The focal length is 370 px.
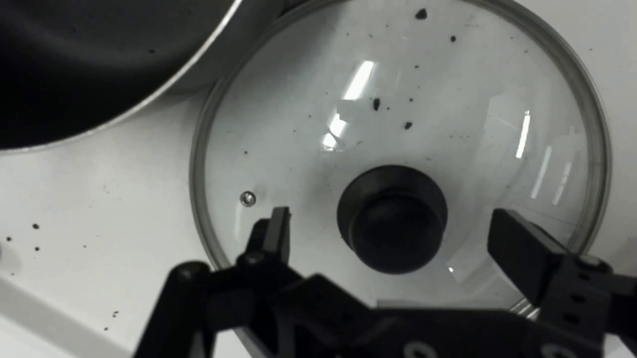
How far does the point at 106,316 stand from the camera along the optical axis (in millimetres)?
290

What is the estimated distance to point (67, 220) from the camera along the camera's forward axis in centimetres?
26.4

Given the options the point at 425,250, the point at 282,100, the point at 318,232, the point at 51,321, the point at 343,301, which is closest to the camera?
the point at 343,301

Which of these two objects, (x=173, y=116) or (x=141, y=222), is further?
(x=141, y=222)

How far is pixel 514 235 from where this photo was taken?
5.50 inches

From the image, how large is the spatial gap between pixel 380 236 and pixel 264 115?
101 millimetres

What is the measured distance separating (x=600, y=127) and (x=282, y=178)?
0.623 feet

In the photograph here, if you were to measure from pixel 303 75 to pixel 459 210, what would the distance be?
13.0 centimetres

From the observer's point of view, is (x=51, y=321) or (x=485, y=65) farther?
(x=51, y=321)

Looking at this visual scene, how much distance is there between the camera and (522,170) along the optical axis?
0.223m

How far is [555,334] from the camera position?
3.08 inches

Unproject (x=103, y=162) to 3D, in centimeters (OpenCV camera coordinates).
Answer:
(-14.5, -1.2, 24.7)

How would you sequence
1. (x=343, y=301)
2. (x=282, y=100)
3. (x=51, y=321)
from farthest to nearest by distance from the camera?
(x=51, y=321), (x=282, y=100), (x=343, y=301)

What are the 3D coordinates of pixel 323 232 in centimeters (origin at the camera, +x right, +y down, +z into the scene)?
(0.4, 3.6, 24.8)

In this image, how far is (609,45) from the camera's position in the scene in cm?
19.7

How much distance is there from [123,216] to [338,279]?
15.8 cm

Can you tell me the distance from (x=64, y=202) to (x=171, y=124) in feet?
0.340

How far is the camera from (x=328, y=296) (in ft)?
0.304

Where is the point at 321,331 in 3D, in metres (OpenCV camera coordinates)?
(0.001, 0.035, 0.085)

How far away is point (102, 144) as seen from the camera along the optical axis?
9.54 inches

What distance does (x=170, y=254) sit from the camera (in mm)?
266

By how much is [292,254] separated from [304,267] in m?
0.013

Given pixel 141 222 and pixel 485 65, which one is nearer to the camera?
pixel 485 65
